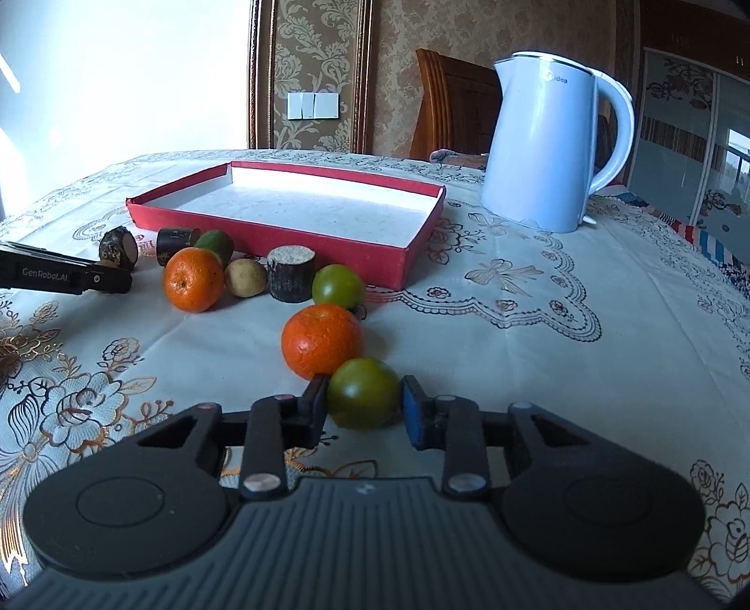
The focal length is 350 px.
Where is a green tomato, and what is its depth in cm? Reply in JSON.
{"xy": [363, 388], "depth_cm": 12.6}
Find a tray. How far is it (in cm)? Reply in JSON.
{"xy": [371, 223], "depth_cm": 35.6}
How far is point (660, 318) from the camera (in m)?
0.24
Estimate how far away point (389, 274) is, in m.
0.25
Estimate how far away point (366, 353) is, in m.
0.20
